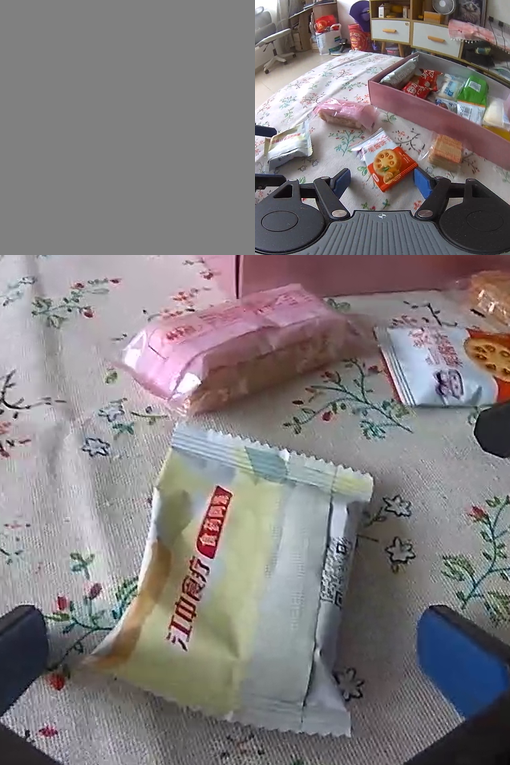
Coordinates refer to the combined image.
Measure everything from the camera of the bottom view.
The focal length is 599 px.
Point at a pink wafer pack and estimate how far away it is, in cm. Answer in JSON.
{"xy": [245, 347], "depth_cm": 20.5}
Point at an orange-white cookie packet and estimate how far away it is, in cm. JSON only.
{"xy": [461, 363], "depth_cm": 22.5}
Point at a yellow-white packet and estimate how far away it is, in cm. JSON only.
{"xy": [252, 583], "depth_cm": 15.3}
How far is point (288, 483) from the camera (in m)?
0.175
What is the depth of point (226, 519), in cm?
16.6
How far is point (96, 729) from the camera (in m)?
0.131
